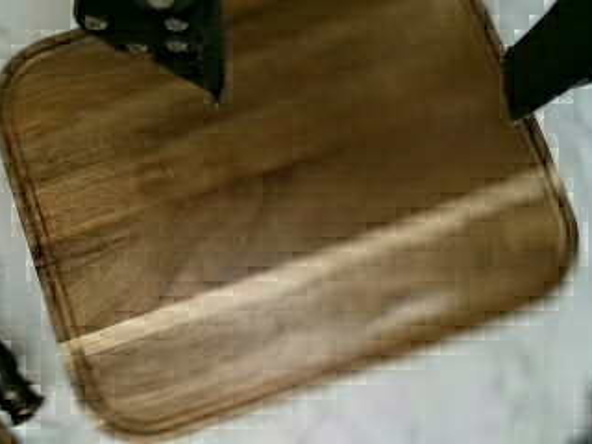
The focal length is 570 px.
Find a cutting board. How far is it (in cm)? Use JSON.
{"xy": [282, 232], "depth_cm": 42.7}
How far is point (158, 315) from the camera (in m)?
0.417
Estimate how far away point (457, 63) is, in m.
0.445
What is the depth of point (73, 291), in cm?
41.9
